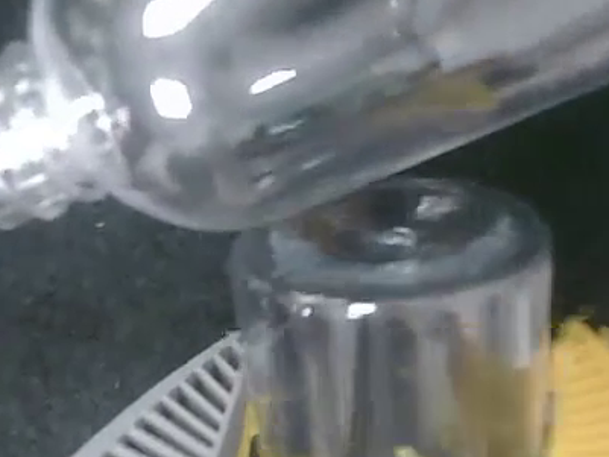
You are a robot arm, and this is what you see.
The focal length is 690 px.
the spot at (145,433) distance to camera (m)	0.10
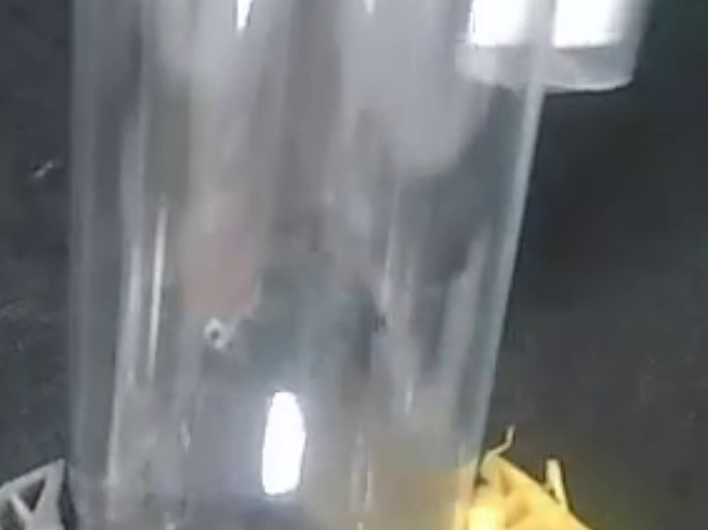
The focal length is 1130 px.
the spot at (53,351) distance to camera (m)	0.16
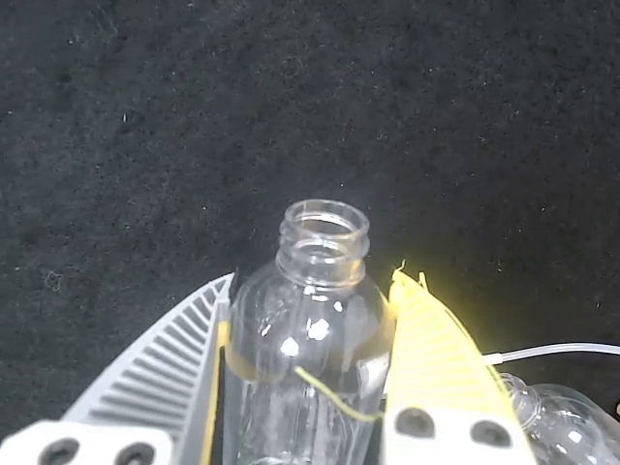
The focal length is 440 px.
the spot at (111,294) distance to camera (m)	0.18
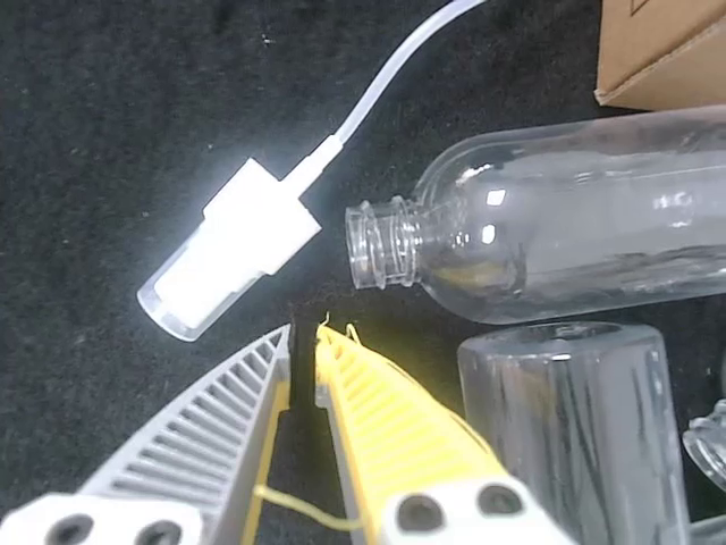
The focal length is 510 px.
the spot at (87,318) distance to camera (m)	0.14
